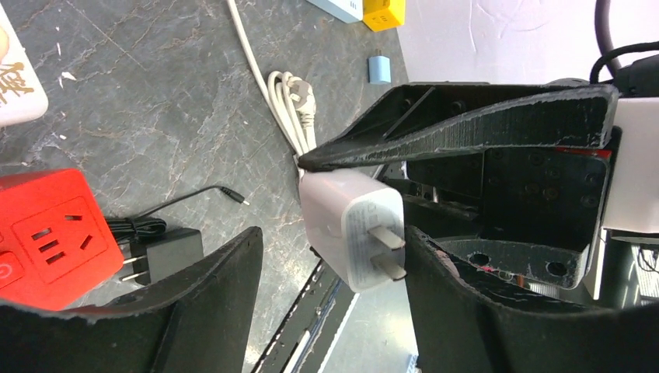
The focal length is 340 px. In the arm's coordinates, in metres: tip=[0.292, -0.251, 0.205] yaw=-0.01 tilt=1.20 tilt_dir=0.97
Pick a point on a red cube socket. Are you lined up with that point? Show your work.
Red cube socket: at (61, 252)
Spot straight below the gripper: (127, 212)
Gap right in the image ≈ -0.067 m
Gap up in the image ≈ -0.012 m
Image right, in the arm's axes = (cos(yaw), sin(yaw)) = (cos(-0.01), sin(-0.01)) = (1.000, -0.010)
Image up, in the arm's axes = (-sin(yaw), cos(yaw)) = (0.010, 1.000)
Move = gap right × image right + gap up × image up = -0.067 × (1.000, -0.010) + (-0.012) × (0.010, 1.000) = (-0.067, -0.011) m
Target = tip + move = (0.292, -0.251) + (-0.067, -0.011) = (0.225, -0.262) m
Length of the move = √((-0.067)² + (-0.011)²) = 0.068 m
Lined up (within 0.02 m)? 0.068 ≥ 0.02, so no
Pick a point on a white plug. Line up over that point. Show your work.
White plug: at (350, 205)
Spot straight below the gripper: (127, 212)
Gap right in the image ≈ -0.021 m (as if seen from straight overhead; perspective puts the point's pixel right of the landing spot)
Gap up in the image ≈ 0.012 m
Image right, in the arm's axes = (cos(yaw), sin(yaw)) = (cos(-0.01), sin(-0.01)) = (1.000, -0.010)
Image up, in the arm's axes = (-sin(yaw), cos(yaw)) = (0.010, 1.000)
Move = gap right × image right + gap up × image up = -0.021 × (1.000, -0.010) + 0.012 × (0.010, 1.000) = (-0.021, 0.012) m
Target = tip + move = (0.292, -0.251) + (-0.021, 0.012) = (0.271, -0.239) m
Length of the move = √((-0.021)² + 0.012²) = 0.024 m
Already lined up (within 0.02 m)? 0.024 ≥ 0.02, so no
